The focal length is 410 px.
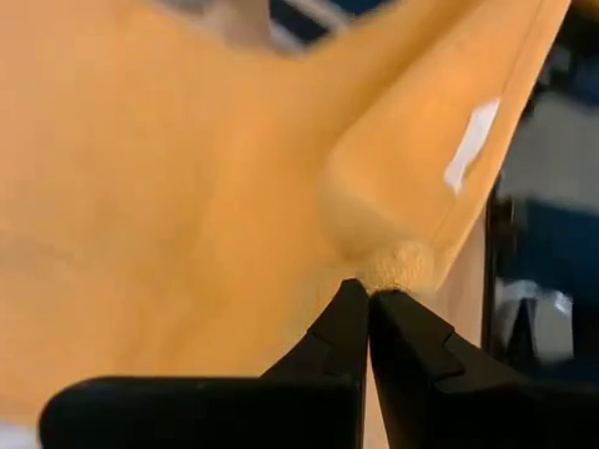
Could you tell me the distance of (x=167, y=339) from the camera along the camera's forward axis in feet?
1.219

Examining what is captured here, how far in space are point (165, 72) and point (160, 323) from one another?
0.274 m

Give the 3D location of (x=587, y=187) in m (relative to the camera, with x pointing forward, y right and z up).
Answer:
(1.590, 1.179, 0.151)

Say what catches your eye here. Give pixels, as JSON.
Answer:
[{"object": "towel", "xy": [396, 265]}]

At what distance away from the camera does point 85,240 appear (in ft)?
1.266

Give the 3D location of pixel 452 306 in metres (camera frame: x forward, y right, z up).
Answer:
(0.498, 0.192, -0.103)

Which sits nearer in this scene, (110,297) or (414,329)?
(414,329)

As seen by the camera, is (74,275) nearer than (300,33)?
Yes

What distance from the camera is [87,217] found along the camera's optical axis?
39.2cm

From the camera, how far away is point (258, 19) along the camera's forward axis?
54.2cm

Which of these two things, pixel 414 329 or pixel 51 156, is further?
pixel 51 156

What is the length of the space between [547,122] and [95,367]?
6.054 feet

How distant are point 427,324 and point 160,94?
0.445 metres

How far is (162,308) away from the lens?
0.383 meters

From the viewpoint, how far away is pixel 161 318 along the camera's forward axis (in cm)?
37.9

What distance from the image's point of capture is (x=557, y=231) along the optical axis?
0.703 meters

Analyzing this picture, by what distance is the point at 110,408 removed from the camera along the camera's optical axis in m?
0.036

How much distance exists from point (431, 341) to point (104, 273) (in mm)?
374
